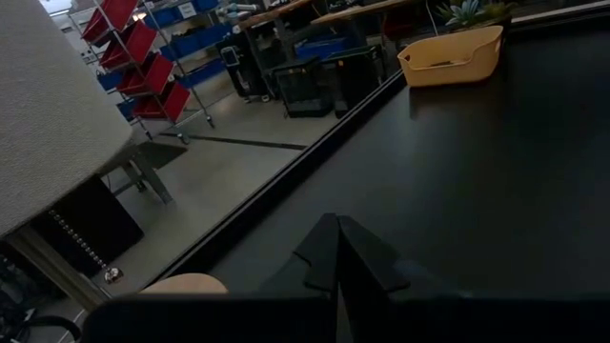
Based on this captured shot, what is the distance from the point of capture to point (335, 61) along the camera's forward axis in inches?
99.93

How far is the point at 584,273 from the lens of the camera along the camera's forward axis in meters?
0.196

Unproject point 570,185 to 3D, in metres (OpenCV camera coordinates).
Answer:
(0.222, 0.009, 0.257)

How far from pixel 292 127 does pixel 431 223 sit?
272.8 centimetres

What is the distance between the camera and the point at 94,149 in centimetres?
16.3

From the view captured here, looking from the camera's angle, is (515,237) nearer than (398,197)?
Yes

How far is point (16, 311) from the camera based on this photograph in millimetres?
1796

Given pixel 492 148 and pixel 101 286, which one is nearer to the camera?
pixel 492 148

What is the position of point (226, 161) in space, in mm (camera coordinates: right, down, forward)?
(-723, -115, 2770)

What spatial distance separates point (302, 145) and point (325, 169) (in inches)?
83.10

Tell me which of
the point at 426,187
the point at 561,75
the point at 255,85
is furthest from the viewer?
the point at 255,85

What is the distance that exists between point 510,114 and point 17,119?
1.496ft

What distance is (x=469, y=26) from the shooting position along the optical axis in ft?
1.779

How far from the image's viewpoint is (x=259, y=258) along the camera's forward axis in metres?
0.316

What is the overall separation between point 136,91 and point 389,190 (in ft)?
11.447

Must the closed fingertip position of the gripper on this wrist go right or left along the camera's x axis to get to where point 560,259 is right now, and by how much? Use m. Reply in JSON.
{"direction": "right", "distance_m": 0.163}

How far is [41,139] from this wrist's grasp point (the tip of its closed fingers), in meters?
0.148

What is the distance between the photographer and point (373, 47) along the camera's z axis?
2.358m

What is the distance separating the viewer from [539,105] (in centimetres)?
37.5

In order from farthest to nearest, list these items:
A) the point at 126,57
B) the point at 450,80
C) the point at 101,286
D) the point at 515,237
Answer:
the point at 126,57, the point at 101,286, the point at 450,80, the point at 515,237

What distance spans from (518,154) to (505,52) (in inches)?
13.37

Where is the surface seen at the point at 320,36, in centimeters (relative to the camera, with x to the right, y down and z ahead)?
(15.4, -155.2, 346.9)

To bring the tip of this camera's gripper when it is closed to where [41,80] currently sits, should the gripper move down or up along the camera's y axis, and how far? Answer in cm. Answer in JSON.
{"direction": "up", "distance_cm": 6.6}

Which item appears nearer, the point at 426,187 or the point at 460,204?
the point at 460,204

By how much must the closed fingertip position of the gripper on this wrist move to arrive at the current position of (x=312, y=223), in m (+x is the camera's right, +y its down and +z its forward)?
(-0.005, 0.034, 0.225)

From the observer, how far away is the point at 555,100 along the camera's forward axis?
0.372 metres

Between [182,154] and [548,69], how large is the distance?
339.1 cm
